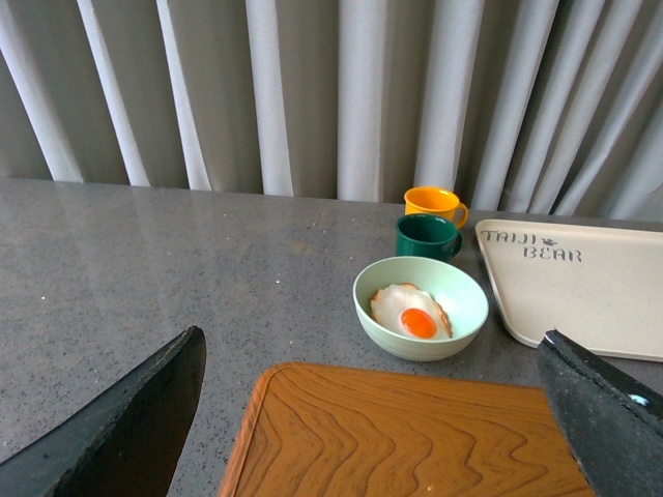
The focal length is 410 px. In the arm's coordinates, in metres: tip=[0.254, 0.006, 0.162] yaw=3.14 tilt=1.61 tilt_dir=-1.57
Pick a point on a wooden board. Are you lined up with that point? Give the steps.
Wooden board: at (414, 435)
Going straight down, the gripper lands: below the image
Error right in the image ≈ 0.064 m
Error up in the image ≈ 0.139 m
Image right, in the arm's axes = (cos(yaw), sin(yaw)) = (cos(3.14), sin(3.14)) = (-1.000, 0.002)
Image up, in the arm's axes = (-sin(yaw), cos(yaw)) = (-0.002, -1.000)
Move = error right · image right + error up · image up = 0.064 · (-1.000, 0.002) + 0.139 · (-0.002, -1.000) = (-0.064, -0.139) m
Target = tip + move = (0.254, 0.006) + (-0.064, -0.139) = (0.190, -0.133) m
Length of the move = √((-0.064)² + (-0.139)²) = 0.153 m
Lined up (within 0.02 m)? 0.153 ≥ 0.02, so no
